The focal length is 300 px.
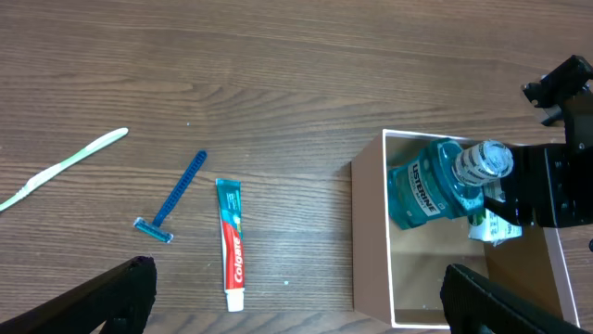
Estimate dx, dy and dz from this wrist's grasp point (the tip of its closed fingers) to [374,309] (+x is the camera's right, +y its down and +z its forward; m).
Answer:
(0.076, 0.104, 0.196)

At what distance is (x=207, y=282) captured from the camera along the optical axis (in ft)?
1.095

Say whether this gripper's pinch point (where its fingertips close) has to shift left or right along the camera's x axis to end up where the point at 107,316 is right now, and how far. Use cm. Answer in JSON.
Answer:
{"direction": "left", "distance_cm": 4.6}

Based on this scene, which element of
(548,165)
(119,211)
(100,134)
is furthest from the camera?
(100,134)

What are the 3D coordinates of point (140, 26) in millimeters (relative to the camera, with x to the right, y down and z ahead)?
(-221, -199, 419)

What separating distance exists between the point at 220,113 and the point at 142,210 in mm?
152

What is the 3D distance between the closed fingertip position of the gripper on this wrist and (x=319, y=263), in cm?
27.7

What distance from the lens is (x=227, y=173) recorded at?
0.374 meters

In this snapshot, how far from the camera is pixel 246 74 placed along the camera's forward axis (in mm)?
421

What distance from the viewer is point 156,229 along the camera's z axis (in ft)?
1.100

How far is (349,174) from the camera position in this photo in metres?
0.400

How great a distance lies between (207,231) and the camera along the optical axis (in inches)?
13.77

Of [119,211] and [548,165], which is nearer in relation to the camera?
[548,165]

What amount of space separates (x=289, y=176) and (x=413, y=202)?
152 millimetres

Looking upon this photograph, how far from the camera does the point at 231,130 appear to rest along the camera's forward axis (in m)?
0.393

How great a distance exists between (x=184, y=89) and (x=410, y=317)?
14.95 inches

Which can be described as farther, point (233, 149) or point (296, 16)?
point (296, 16)

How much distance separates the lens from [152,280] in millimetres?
94

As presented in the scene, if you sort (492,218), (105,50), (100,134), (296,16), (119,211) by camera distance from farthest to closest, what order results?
1. (296,16)
2. (105,50)
3. (100,134)
4. (119,211)
5. (492,218)

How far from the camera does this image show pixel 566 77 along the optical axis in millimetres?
244

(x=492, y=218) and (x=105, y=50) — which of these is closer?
(x=492, y=218)

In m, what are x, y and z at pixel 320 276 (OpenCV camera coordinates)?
(0.027, 0.128, 0.354)

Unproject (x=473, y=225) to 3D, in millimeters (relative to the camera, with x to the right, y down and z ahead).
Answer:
(186, 61, 316)

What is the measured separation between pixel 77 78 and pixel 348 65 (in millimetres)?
369

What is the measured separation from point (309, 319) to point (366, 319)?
67 millimetres

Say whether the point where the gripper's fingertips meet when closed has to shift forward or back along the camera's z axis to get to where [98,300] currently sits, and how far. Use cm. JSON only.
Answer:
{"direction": "back", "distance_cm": 2.6}

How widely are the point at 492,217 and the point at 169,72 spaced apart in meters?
0.424
